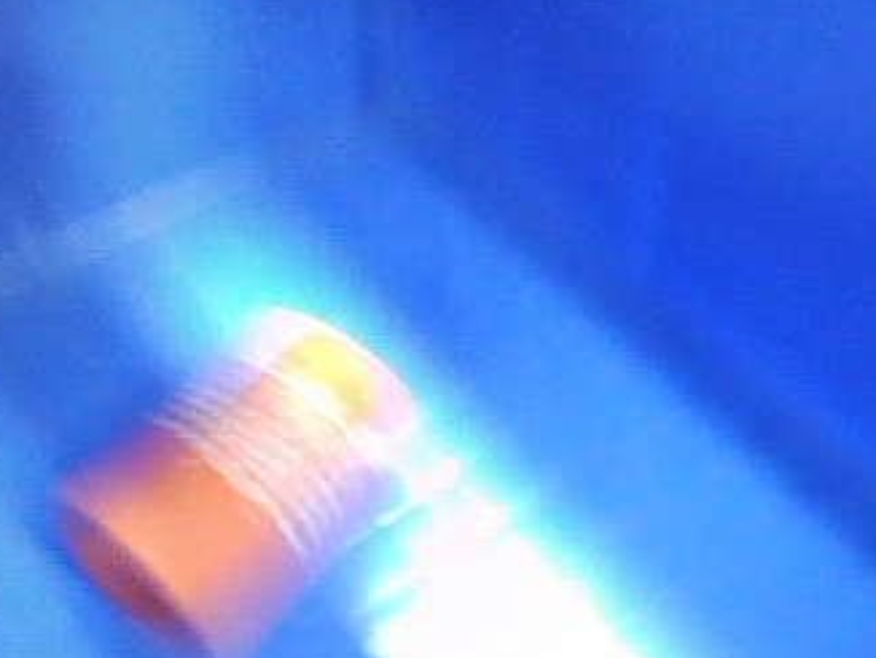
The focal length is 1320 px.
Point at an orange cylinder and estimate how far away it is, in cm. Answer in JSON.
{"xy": [243, 490], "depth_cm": 32.2}
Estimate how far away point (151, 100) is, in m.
0.40
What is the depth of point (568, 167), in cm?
40.1
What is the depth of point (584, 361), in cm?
39.3
